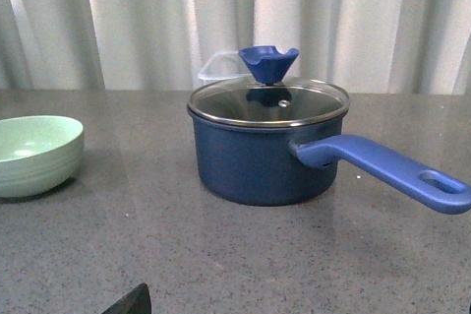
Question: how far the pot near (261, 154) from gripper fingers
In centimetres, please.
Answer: 27.1 centimetres

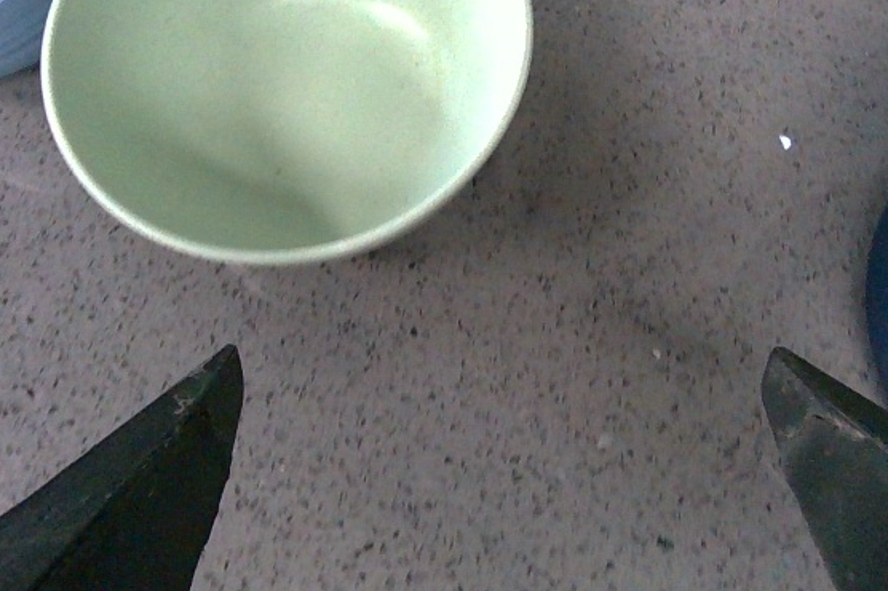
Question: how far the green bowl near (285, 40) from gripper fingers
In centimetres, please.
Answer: 16.9 centimetres

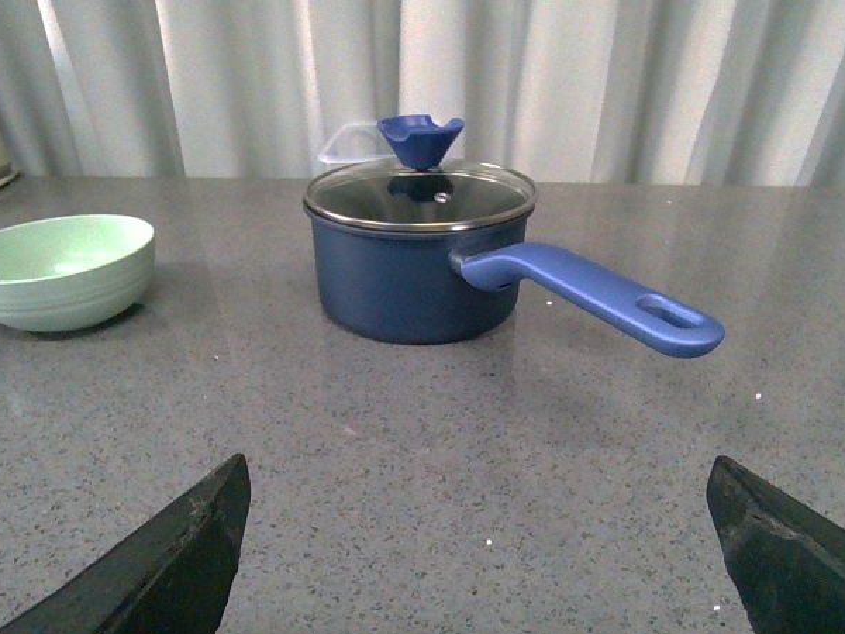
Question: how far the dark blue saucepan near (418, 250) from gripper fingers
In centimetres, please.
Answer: 26.4 centimetres

